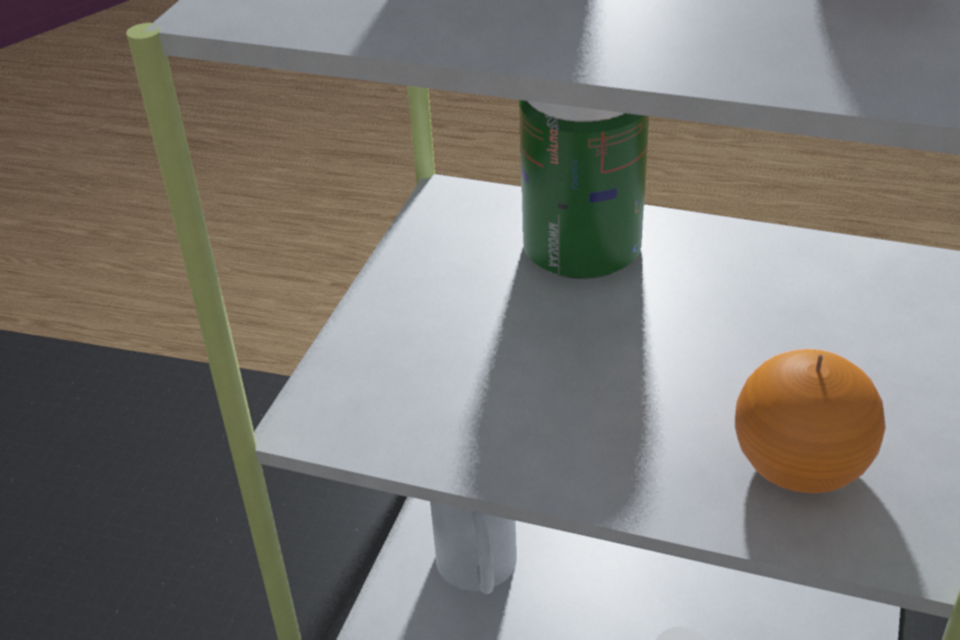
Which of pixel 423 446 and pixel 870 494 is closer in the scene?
pixel 870 494

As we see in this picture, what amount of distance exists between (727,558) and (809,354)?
118 mm

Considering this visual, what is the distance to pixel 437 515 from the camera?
914 millimetres

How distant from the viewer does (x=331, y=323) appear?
796 mm

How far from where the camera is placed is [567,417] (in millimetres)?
718

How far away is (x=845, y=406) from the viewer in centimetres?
62.0

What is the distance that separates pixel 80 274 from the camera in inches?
98.84

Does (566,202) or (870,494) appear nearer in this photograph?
(870,494)

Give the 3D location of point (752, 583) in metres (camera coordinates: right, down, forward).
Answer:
(0.215, 0.208, 0.946)

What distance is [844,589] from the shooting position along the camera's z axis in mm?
621

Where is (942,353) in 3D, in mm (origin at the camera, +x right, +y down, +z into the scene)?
(288, 21, 747)

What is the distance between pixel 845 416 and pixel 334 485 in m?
0.553

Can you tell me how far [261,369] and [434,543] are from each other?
135.5 centimetres

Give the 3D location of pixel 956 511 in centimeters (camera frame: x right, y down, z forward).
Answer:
(25.8, 10.4, 64.9)

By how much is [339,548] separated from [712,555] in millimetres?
445

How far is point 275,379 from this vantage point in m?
1.172

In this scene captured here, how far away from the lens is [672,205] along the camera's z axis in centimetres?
261.2

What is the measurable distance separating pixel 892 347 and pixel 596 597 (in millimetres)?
322

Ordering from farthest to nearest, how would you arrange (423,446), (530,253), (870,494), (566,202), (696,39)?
(530,253), (566,202), (423,446), (870,494), (696,39)

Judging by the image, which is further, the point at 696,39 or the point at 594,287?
the point at 594,287

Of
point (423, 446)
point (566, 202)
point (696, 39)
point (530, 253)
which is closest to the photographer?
point (696, 39)

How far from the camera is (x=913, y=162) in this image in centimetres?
270.2

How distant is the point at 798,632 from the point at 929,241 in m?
1.752
